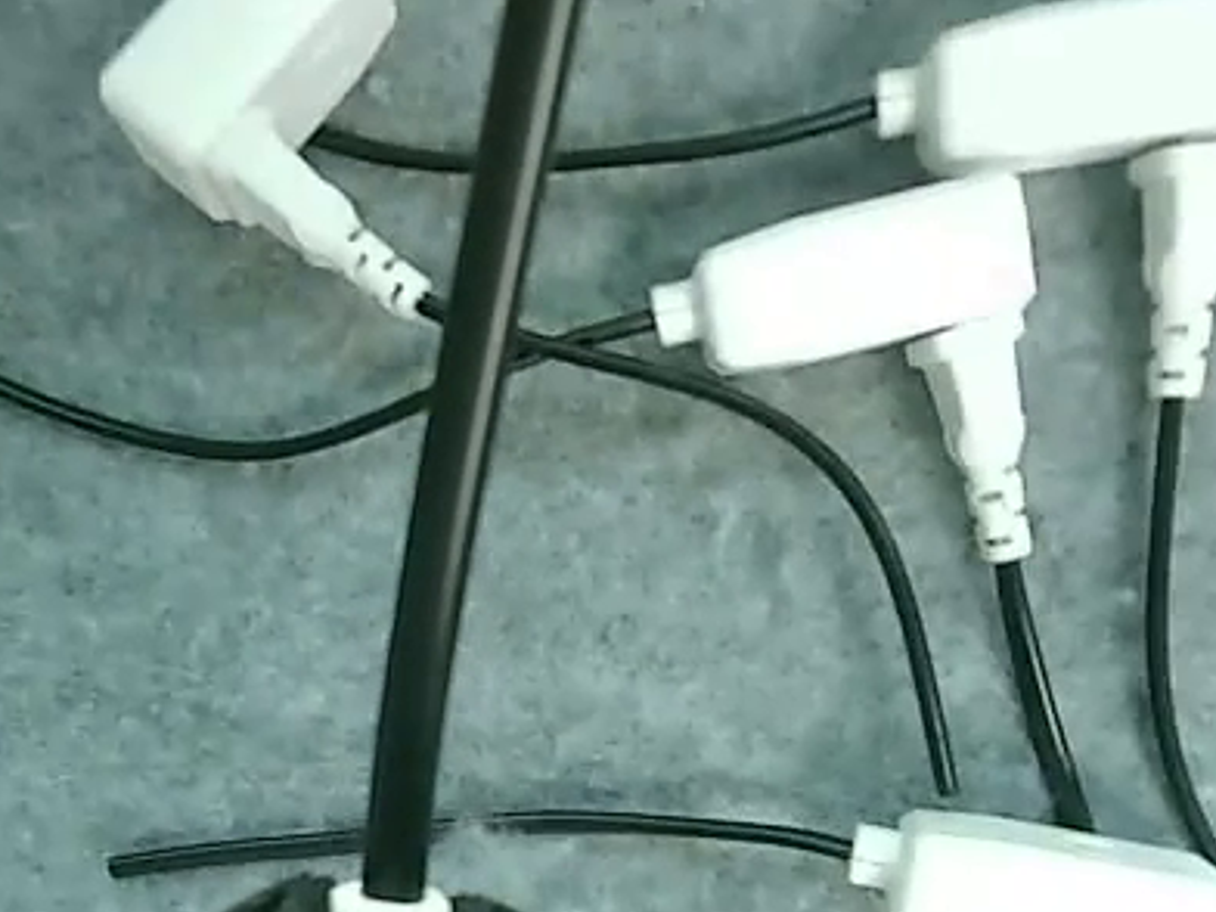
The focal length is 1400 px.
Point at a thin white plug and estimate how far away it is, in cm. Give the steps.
Pixel: (1192, 184)
Opposite edges: (1195, 144), (1195, 395)
Size in the image = 395 - 144 = 251 px
Real size ~ 3.8 cm
Distance = focal length * real size / size in the image = 1400 * 3.8 / 251 = 21.2 cm
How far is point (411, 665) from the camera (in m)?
0.119
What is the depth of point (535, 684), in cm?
24.3
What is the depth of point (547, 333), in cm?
22.6
